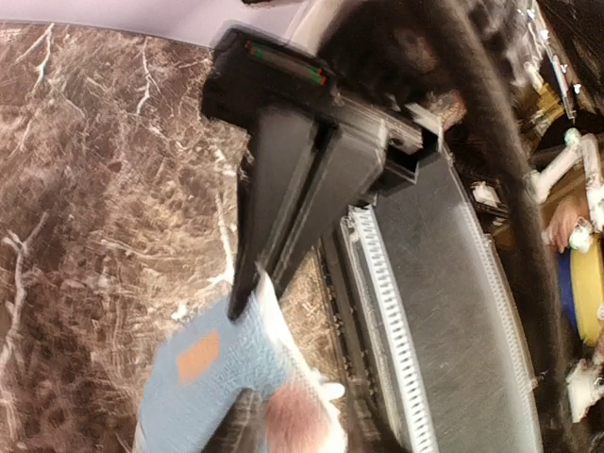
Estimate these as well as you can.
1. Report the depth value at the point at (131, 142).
13.6 inches
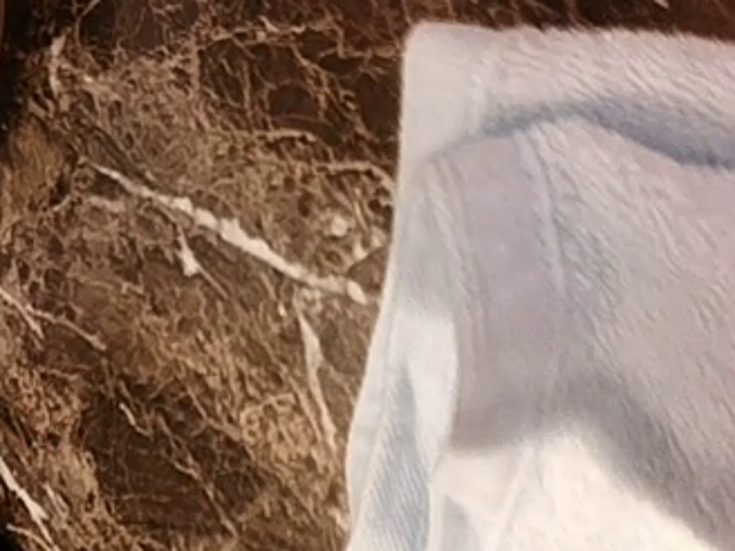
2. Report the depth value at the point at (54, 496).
10.6 inches
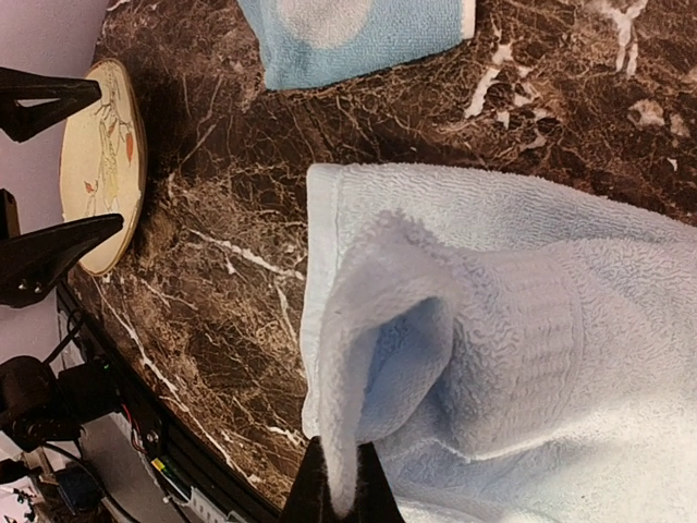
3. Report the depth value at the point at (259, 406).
9.5 inches
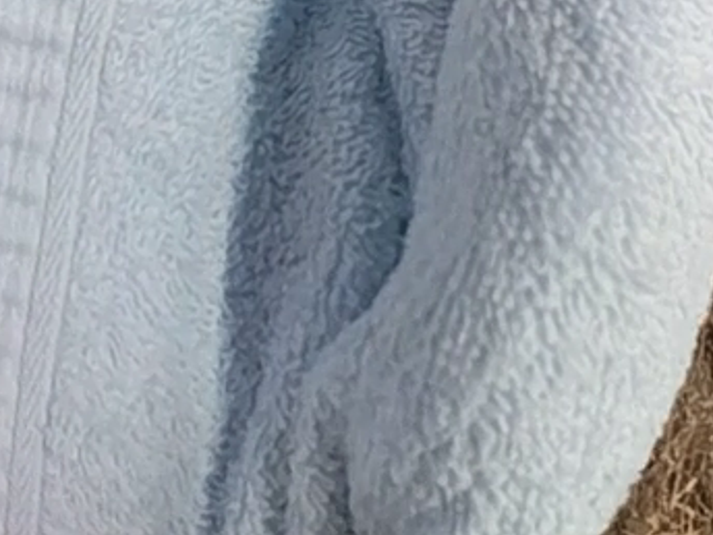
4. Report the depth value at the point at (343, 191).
3.7 inches
